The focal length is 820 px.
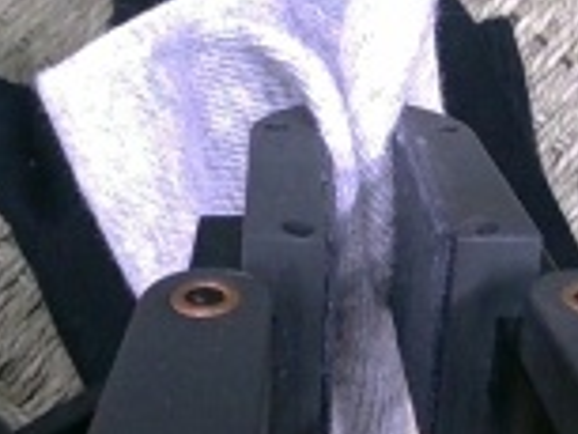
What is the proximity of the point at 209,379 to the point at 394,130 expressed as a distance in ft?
0.203

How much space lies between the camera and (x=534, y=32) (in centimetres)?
24.6

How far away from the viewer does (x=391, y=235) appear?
0.112 metres

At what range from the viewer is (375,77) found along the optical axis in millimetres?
120

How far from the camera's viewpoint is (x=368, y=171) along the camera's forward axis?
115 millimetres

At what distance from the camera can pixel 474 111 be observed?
22.8 centimetres

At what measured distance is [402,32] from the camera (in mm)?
125

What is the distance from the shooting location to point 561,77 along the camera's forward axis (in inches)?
9.64

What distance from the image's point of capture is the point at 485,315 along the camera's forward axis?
0.280 ft

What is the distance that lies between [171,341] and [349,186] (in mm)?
48

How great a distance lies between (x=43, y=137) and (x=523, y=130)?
131mm

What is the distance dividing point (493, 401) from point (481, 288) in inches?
0.49

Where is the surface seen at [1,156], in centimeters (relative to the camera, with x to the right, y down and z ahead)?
(-7.1, -1.5, 20.3)

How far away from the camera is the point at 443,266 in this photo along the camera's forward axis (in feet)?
0.278

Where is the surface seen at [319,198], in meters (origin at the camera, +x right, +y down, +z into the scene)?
(0.003, -0.002, 0.093)

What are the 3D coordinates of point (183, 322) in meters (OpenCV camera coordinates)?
(-0.009, 0.009, 0.073)

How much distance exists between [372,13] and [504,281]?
0.054 m
